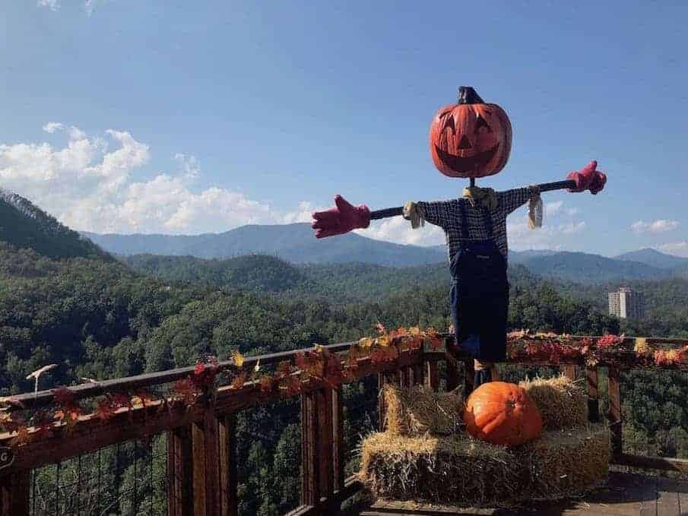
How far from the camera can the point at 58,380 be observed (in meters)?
36.8

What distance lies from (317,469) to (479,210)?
2.09 meters

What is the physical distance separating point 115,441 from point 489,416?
2.35m

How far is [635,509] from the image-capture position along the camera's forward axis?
342 centimetres

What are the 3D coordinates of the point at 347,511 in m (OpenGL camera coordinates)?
(0.02, -1.52, -3.51)

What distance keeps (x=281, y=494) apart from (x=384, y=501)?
902 inches

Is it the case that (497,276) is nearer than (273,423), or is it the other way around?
(497,276)

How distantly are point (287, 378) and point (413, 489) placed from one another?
1164 mm

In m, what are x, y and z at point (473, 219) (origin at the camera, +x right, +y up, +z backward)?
(0.93, 0.28, -4.18)

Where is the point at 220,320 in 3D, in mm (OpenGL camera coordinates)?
(-8715, -4392, -41467)

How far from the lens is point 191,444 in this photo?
8.39ft

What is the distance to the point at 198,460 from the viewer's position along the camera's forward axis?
8.54ft

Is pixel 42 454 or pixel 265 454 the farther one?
pixel 265 454

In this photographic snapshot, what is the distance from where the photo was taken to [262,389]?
291cm

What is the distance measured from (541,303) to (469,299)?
107ft

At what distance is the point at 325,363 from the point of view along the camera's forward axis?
11.1ft

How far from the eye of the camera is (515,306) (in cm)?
3418

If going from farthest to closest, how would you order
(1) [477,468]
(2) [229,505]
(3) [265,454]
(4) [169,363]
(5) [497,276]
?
(4) [169,363]
(3) [265,454]
(5) [497,276]
(1) [477,468]
(2) [229,505]

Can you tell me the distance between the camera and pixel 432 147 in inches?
170

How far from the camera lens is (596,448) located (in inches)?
150

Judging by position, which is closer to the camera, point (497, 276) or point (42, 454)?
point (42, 454)

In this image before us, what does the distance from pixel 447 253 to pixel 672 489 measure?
82.8 inches

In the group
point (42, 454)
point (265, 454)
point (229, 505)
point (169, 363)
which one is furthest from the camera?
point (169, 363)
